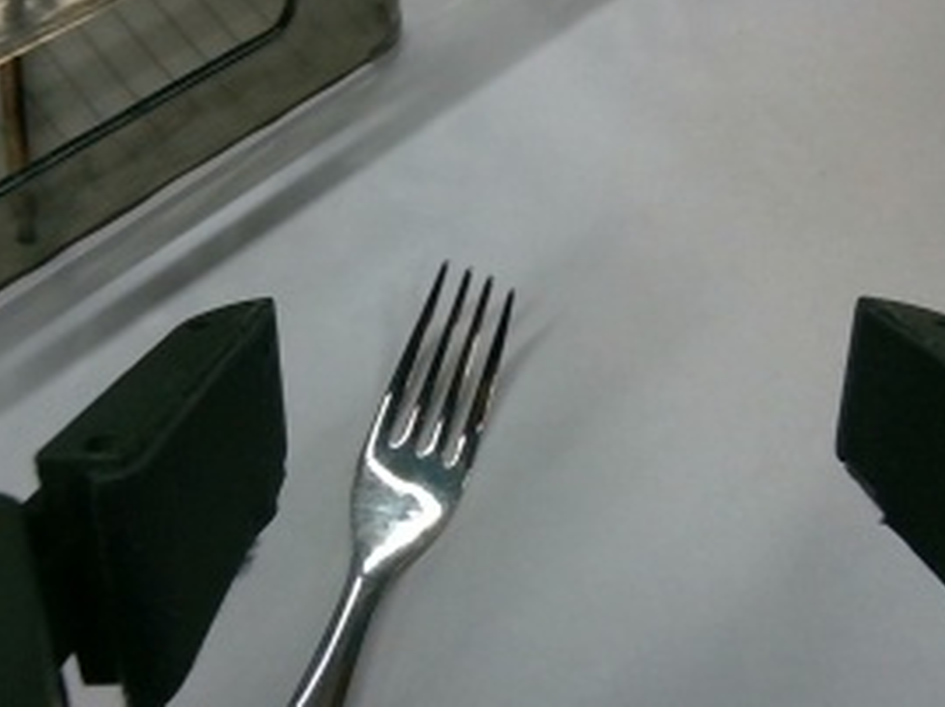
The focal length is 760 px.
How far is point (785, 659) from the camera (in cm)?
16.1
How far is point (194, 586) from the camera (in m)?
0.075
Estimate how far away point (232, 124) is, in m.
0.185
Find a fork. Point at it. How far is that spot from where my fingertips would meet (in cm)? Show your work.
Where the fingertips would meet: pixel (568, 338), depth ≈ 11.4 cm
Fork: pixel (418, 453), depth ≈ 17.1 cm
Ahead = object depth - fingertip depth = 17.1 - 11.4 = 5.7 cm
Right of the fingertips ≈ -2.9 cm
Down from the fingertips ≈ 3.0 cm
Total distance = sqrt(ahead^2 + right^2 + down^2) = sqrt(5.7^2 + (-2.9)^2 + 3.0^2) = 7.1 cm
